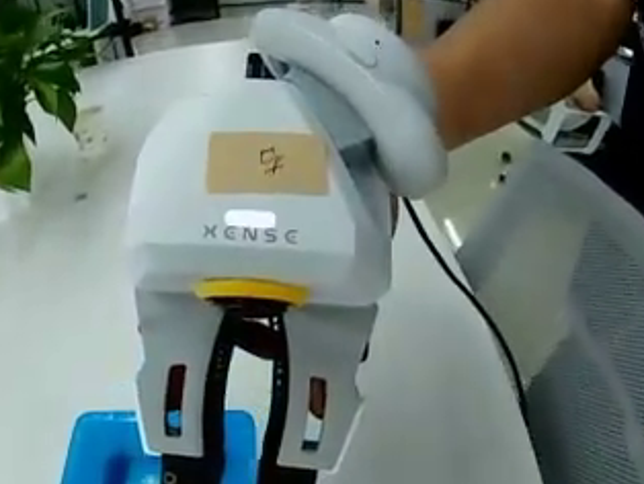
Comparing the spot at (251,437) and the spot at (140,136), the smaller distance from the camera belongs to the spot at (251,437).
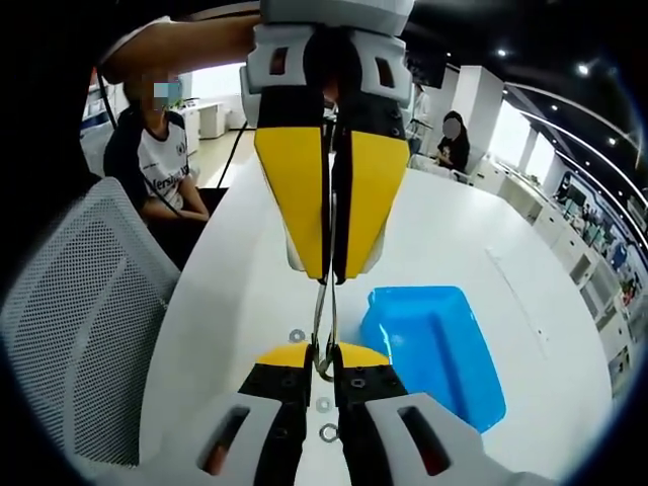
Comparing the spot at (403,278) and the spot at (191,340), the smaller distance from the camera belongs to the spot at (191,340).
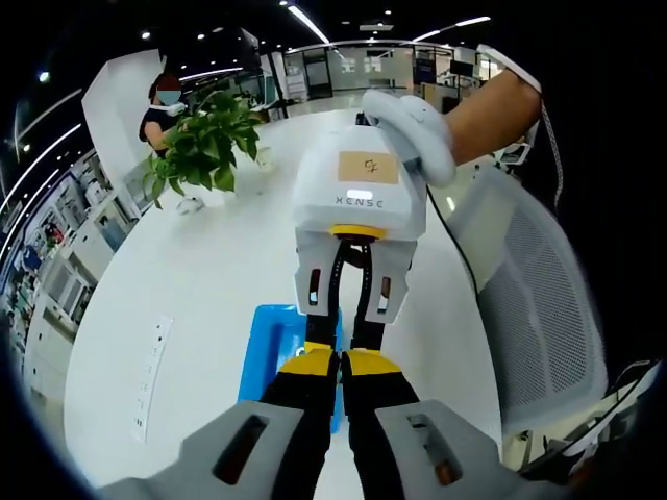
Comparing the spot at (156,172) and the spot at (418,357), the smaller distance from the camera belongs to the spot at (418,357).
